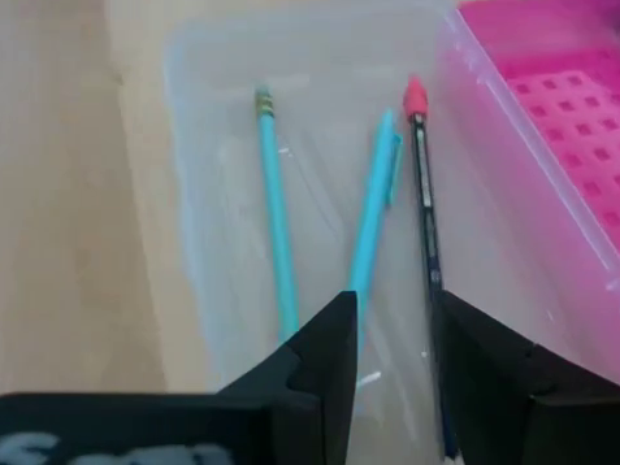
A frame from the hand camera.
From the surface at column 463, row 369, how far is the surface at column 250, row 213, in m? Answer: 0.118
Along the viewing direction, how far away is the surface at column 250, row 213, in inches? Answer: 7.0
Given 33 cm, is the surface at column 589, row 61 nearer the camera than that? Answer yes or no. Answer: yes
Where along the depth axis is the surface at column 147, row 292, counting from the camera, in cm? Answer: 16.3
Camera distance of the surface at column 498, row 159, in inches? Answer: 6.8
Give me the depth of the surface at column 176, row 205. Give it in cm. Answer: 18.2
